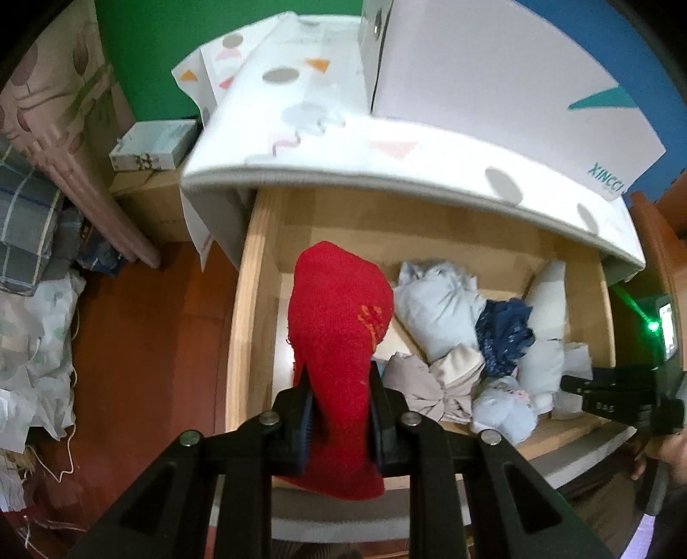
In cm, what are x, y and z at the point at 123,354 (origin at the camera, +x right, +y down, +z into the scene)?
(-56.3, 15.3, 50.5)

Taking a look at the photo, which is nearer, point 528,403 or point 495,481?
point 495,481

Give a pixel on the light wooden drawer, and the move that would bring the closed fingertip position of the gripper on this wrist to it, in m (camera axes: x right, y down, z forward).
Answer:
(241, 327), offset (-0.066, -0.014, 0.038)

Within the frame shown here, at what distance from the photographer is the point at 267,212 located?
19.8 cm

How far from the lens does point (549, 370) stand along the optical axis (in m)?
0.201

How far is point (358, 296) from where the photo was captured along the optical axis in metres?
0.115

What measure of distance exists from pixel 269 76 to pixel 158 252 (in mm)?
543

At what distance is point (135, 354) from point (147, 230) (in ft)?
1.021

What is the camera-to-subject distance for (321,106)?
147 mm

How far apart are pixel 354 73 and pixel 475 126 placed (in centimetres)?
11.1

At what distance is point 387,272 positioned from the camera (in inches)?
10.50

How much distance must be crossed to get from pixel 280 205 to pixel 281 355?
14.1 cm

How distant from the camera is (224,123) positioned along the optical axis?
0.138m

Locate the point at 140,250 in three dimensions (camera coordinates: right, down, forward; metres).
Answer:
(-0.445, -0.101, 0.460)

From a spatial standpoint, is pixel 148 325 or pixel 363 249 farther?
pixel 148 325

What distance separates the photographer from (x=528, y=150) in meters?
0.148

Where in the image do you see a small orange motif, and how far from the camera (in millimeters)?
(371, 317), 112 millimeters

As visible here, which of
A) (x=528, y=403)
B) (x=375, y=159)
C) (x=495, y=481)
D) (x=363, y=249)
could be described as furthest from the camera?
(x=363, y=249)

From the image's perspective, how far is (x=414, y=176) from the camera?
0.132 meters
